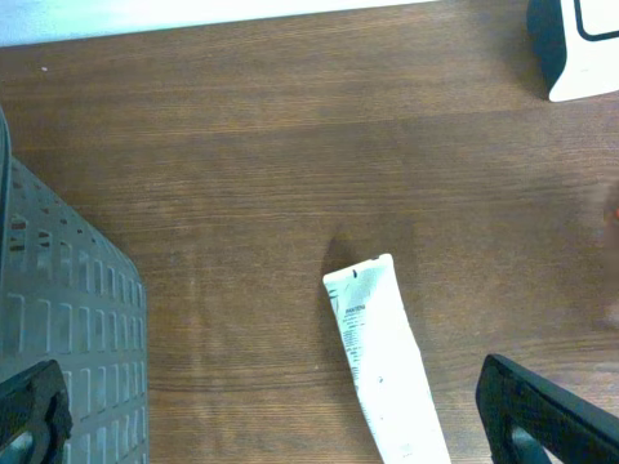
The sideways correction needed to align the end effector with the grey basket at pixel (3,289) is 0.10 m left.
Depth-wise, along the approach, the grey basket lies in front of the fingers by 0.05 m.
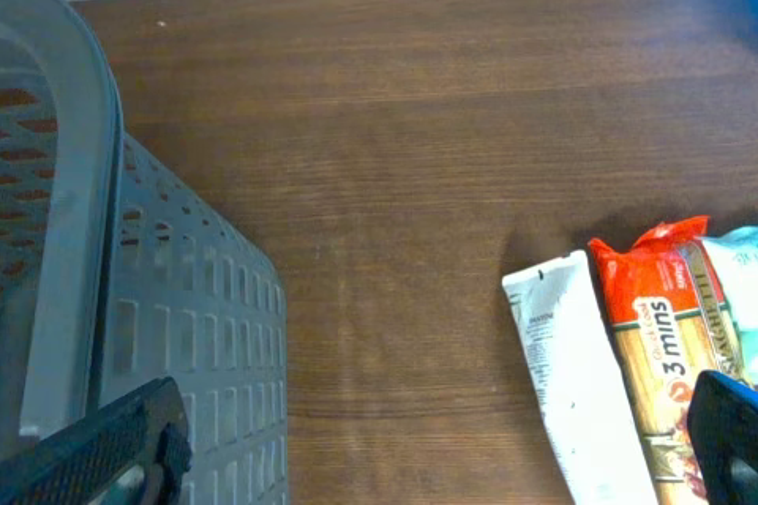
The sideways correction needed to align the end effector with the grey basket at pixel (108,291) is 0.10 m left.
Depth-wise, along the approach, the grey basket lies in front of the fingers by 0.05 m.
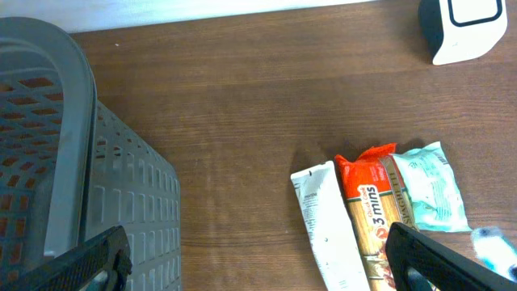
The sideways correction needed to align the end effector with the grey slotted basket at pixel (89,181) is 0.10 m left.
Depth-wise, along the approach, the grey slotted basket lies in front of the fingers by 0.05 m.
